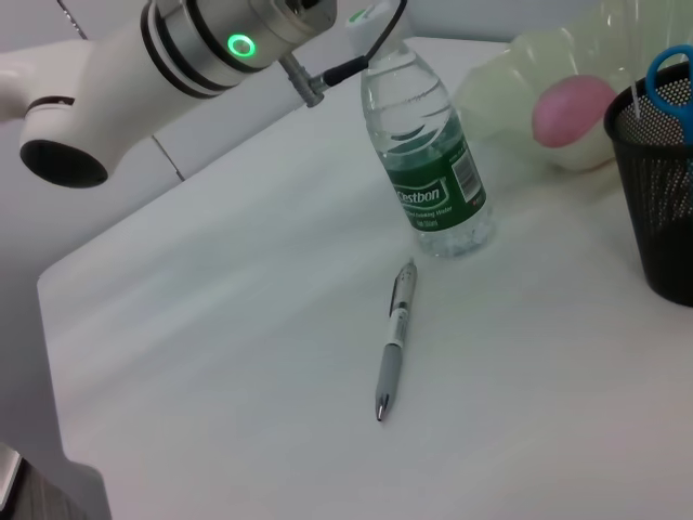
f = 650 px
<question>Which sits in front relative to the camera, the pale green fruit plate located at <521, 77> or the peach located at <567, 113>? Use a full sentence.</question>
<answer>Comparing the pale green fruit plate located at <521, 77> and the peach located at <567, 113>, the smaller distance from the camera belongs to the peach.</answer>
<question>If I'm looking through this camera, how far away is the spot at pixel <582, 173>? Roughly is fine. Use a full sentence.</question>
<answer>The camera sees the spot at pixel <582, 173> at a depth of 491 mm.</answer>
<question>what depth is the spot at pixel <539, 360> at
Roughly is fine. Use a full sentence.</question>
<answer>As far as I can tell, the spot at pixel <539, 360> is 367 mm from the camera.</answer>
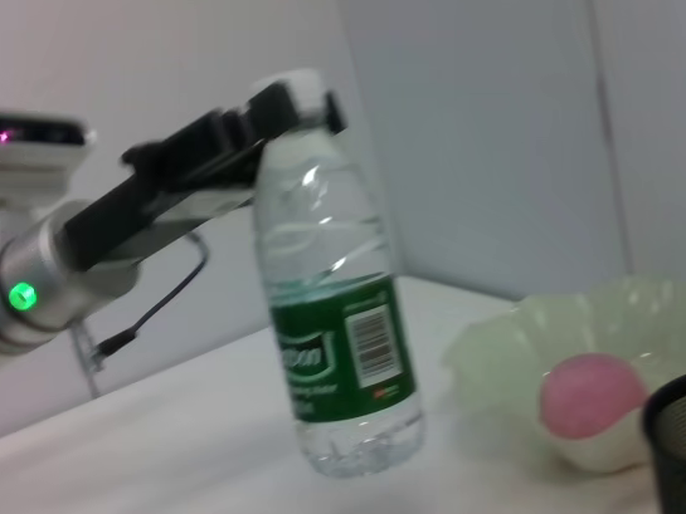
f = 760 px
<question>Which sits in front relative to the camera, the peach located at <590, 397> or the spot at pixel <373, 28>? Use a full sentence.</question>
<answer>Comparing the peach located at <590, 397> and the spot at pixel <373, 28>, the smaller distance from the camera belongs to the peach located at <590, 397>.</answer>
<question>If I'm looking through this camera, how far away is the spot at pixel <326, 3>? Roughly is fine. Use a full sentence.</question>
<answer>The camera sees the spot at pixel <326, 3> at a depth of 869 mm.</answer>
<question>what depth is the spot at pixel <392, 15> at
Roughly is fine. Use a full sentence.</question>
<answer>As far as I can tell, the spot at pixel <392, 15> is 782 mm from the camera.</answer>
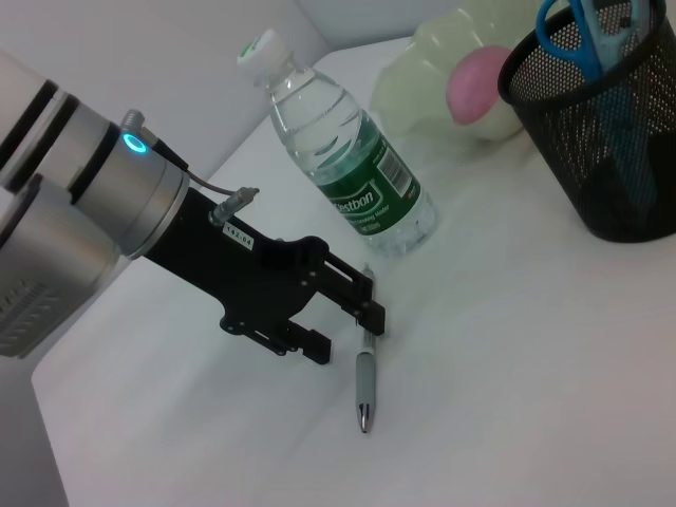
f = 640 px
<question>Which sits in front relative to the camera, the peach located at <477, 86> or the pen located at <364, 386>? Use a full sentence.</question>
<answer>Comparing the peach located at <477, 86> and the pen located at <364, 386>, the smaller distance from the camera belongs to the pen.</answer>
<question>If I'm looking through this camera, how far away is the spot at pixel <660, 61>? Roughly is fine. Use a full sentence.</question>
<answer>The camera sees the spot at pixel <660, 61> at a depth of 283 mm.</answer>
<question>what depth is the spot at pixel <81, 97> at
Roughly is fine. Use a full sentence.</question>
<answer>As far as I can tell, the spot at pixel <81, 97> is 794 mm from the camera.</answer>
